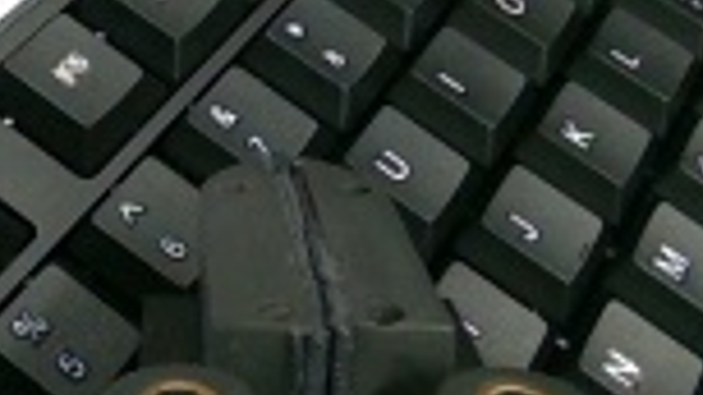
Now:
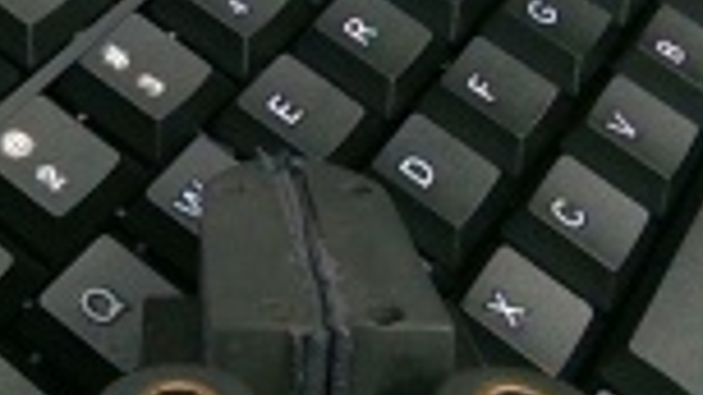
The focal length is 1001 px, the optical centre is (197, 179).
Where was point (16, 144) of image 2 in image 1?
out of view
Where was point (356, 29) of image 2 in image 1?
out of view
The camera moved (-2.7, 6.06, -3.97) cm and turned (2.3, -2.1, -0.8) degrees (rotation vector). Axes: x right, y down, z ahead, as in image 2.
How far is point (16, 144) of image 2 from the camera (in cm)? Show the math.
In image 1: out of view, so can't triangulate
Depth by eye ≈ 12.3 cm
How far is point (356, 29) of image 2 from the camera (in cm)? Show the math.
In image 1: out of view, so can't triangulate
Depth by eye ≈ 14.3 cm
